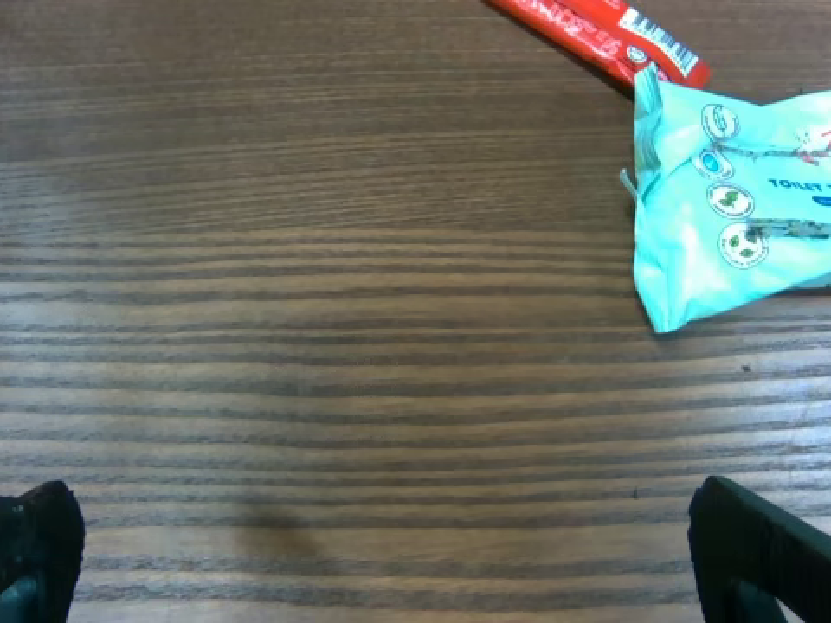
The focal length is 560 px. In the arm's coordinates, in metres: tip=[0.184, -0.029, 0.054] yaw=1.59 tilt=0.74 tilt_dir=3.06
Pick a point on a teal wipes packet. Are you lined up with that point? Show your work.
Teal wipes packet: at (792, 191)
Where the gripper would land, going straight down: (374, 496)
Error right in the picture ≈ 0.127 m
Error up in the picture ≈ 0.092 m
Picture right, in the arm's axes = (cos(yaw), sin(yaw)) = (cos(1.59), sin(1.59)) = (-0.019, 1.000)
Picture up, in the arm's axes = (-sin(yaw), cos(yaw)) = (-1.000, -0.019)
Move = error right * picture right + error up * picture up = 0.127 * (-0.019, 1.000) + 0.092 * (-1.000, -0.019) = (-0.094, 0.125) m
Goal = tip + move = (0.184, -0.029) + (-0.094, 0.125) = (0.090, 0.096) m
Length of the move = sqrt((-0.094)^2 + 0.125^2) = 0.156 m
Lined up (within 0.02 m)? 0.156 >= 0.02, so no
